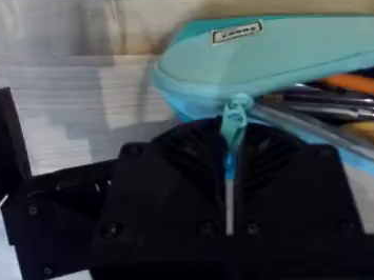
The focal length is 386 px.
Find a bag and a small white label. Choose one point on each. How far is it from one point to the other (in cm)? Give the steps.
Bag: at (327, 52), depth ≈ 20.1 cm
Small white label: at (234, 35), depth ≈ 22.1 cm
Difference across the image ≈ 4.9 cm
Depth difference = 22.1 − 20.1 = 2.0 cm
Straight-line distance = √(difference across the image² + depth difference²) = √(4.9² + 2.0²) = 5.3 cm
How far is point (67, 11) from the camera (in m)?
0.297
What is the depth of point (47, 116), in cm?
30.6
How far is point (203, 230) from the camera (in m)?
0.127
